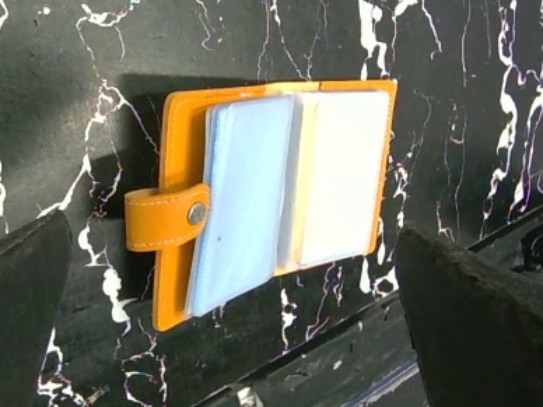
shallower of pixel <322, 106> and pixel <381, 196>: pixel <322, 106>
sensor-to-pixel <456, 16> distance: 0.33 m
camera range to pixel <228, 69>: 0.24 m
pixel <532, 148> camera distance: 0.44 m
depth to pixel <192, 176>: 0.22 m
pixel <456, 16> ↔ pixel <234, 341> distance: 0.23 m
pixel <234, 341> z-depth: 0.30 m
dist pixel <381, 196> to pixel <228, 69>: 0.13 m
